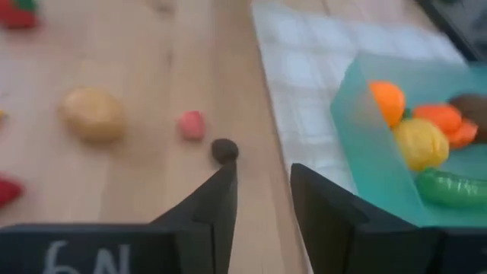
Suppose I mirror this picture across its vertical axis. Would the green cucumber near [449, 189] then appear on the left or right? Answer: Left.
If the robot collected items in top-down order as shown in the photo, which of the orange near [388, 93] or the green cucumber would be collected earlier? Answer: The orange.
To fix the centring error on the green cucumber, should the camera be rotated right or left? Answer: Right.
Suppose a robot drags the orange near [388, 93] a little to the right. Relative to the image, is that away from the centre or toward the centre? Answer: Away from the centre.
